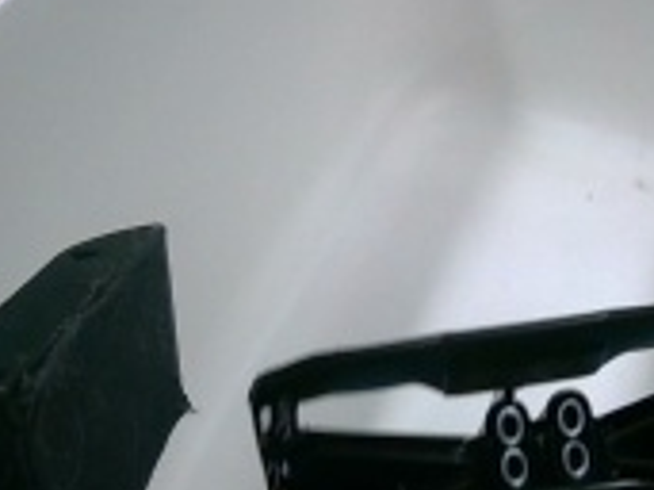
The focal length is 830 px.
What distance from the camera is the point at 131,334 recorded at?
94 millimetres

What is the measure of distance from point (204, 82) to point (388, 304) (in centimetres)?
9.9

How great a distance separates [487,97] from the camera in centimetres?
34.0

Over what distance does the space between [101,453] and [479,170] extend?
10.18 inches

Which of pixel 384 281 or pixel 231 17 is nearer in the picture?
pixel 231 17

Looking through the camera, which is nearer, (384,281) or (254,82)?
(254,82)

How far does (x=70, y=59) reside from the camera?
194 millimetres

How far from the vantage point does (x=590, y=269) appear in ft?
0.957

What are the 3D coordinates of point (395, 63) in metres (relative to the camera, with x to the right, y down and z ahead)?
(0.028, -0.071, 0.332)

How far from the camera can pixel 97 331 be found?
0.283 ft

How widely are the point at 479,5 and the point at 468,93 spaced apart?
36 millimetres

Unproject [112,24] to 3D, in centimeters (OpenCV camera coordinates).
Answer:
(-4.9, -5.1, 20.4)

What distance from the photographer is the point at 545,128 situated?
333 millimetres

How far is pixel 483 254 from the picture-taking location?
0.300 metres

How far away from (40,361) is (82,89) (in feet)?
0.441

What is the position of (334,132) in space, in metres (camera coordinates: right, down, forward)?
(0.004, -0.042, 0.318)

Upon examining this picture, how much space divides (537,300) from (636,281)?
0.123ft

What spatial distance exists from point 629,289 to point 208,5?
168 millimetres

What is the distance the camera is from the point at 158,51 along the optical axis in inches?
8.73

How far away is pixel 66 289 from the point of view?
90mm
